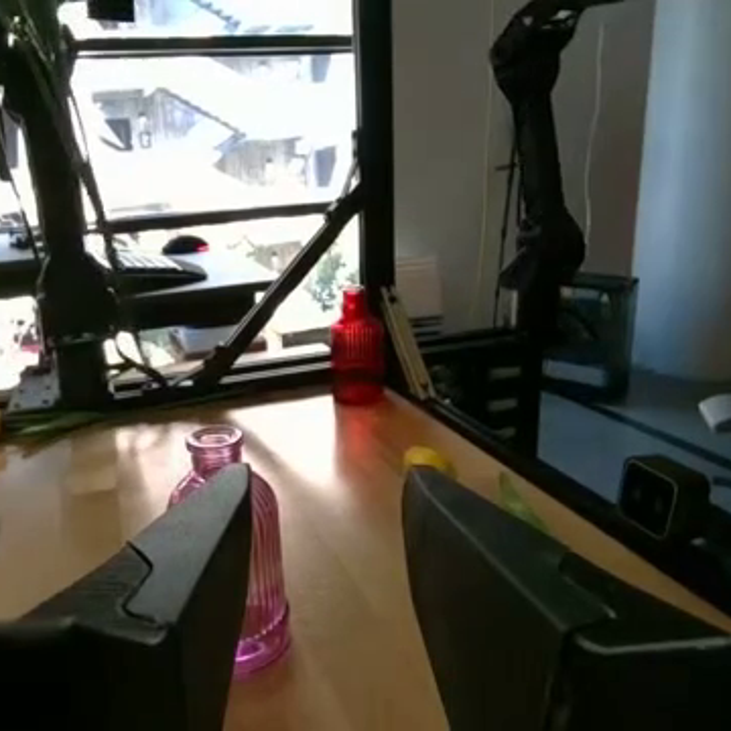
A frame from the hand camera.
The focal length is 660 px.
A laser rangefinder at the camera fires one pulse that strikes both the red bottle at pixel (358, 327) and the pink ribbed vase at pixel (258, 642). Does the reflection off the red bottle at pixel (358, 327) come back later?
yes
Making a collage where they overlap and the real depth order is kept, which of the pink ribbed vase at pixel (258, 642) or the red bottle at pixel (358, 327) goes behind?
the red bottle
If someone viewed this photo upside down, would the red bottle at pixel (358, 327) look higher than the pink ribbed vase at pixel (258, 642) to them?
no
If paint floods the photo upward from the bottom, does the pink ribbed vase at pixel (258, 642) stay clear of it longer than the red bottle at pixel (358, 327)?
no
